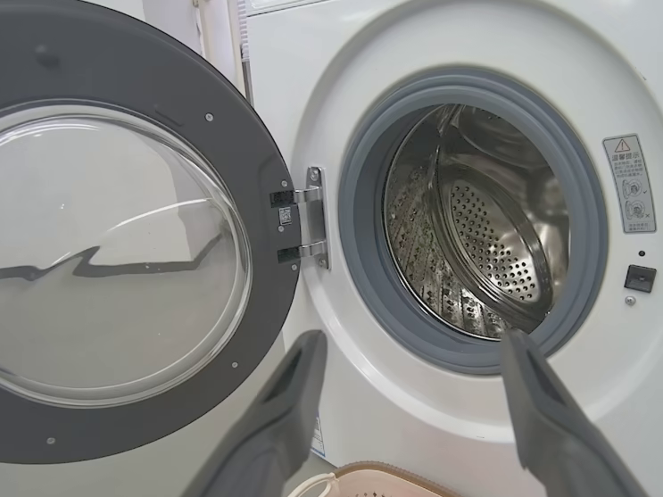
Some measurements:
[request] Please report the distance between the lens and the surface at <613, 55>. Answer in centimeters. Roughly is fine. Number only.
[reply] 31
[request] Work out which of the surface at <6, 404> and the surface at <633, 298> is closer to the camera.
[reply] surface at <633, 298>
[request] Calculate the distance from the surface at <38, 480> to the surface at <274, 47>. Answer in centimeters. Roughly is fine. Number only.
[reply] 83
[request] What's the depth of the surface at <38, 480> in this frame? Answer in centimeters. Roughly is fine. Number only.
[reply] 81
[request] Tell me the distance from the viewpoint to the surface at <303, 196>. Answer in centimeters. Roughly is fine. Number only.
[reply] 57
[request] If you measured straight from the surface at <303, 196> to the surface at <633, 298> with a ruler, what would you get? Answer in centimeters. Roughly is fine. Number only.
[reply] 39
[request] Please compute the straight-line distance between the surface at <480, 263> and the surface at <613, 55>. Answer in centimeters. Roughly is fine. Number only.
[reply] 51
